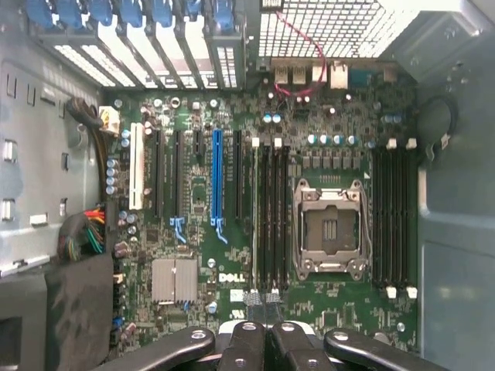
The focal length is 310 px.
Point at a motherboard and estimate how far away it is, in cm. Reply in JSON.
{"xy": [250, 193], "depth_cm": 31.6}
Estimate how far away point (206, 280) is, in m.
0.314
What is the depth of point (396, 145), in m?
0.301
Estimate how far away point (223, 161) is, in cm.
31.8
